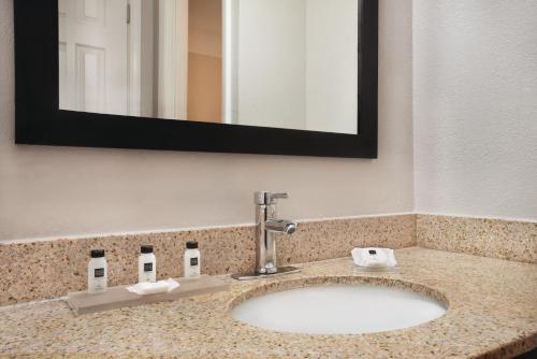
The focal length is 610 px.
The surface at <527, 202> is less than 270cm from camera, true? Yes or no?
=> Yes.
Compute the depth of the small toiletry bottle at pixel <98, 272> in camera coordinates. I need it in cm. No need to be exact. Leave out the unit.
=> 101
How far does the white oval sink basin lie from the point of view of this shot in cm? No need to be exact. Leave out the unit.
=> 115
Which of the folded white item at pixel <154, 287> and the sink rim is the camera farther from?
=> sink rim
